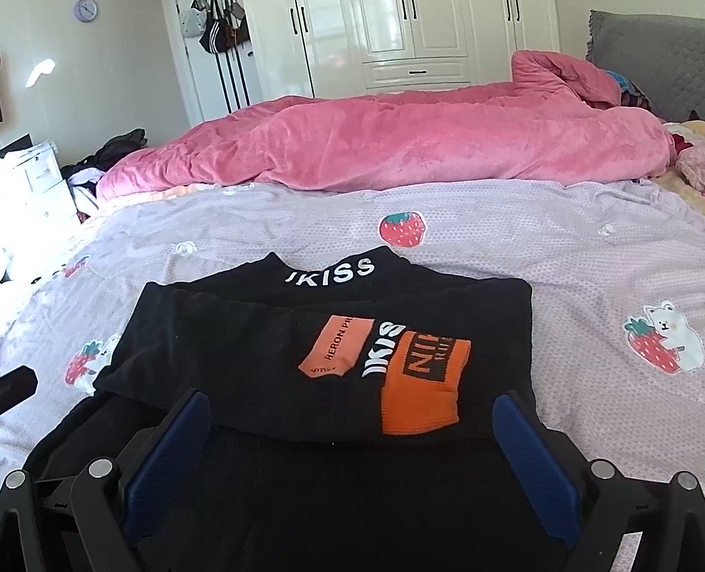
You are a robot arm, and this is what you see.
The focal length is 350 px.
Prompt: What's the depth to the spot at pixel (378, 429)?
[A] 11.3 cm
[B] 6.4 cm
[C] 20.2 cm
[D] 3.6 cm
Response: [C]

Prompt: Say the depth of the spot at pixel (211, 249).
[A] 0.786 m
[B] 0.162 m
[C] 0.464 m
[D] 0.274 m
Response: [C]

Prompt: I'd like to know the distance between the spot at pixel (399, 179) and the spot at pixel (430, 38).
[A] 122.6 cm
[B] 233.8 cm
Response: [B]

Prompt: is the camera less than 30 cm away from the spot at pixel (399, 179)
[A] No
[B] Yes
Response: [A]

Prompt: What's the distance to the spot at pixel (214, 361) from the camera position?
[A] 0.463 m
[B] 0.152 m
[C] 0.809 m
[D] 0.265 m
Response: [D]

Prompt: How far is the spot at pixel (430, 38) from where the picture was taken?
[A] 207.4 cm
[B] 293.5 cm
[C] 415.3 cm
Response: [A]

